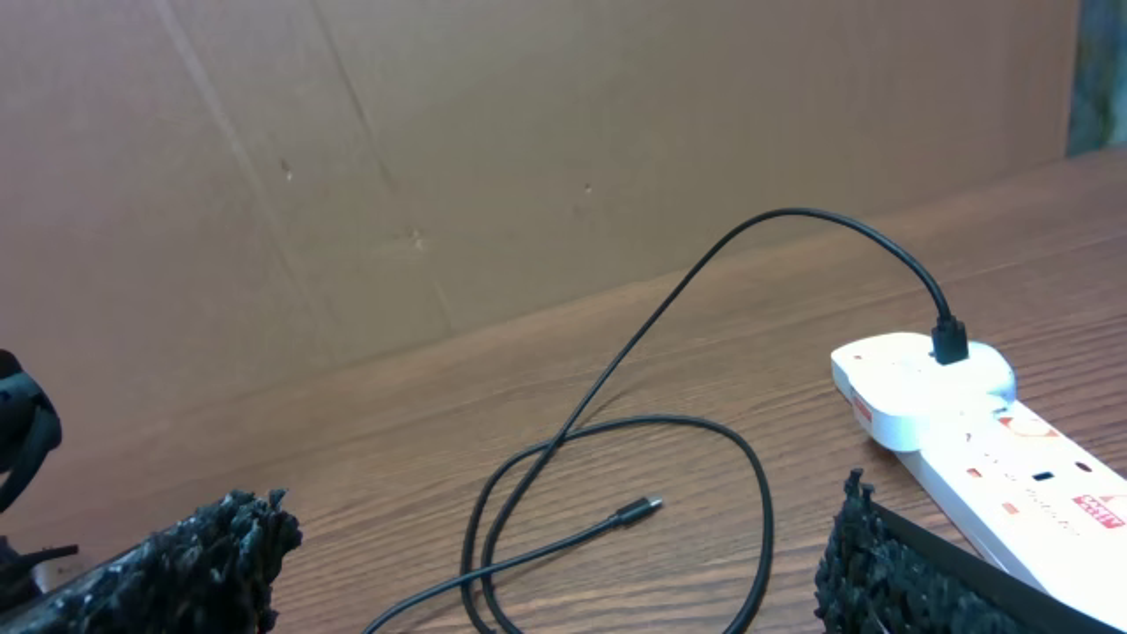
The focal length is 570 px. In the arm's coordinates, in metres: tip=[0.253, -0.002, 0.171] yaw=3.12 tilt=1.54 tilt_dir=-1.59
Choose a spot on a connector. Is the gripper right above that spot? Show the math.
Connector: at (948, 333)
Where the gripper would land: below the picture
Error right in the picture: about 0.163 m
Error up in the picture: about 0.174 m
Picture right, in the arm's axes = (cos(yaw), sin(yaw)) = (cos(3.12), sin(3.12)) = (-1.000, 0.022)
Picture up, in the arm's axes = (-sin(yaw), cos(yaw)) = (-0.022, -1.000)
Move = error right * picture right + error up * picture up = 0.163 * (-1.000, 0.022) + 0.174 * (-0.022, -1.000) = (-0.167, -0.170) m
Goal = tip + move = (0.253, -0.002) + (-0.167, -0.170) = (0.086, -0.172) m
Length of the move = sqrt((-0.167)^2 + (-0.170)^2) = 0.238 m
Lined up (within 0.02 m)? 0.238 >= 0.02, so no
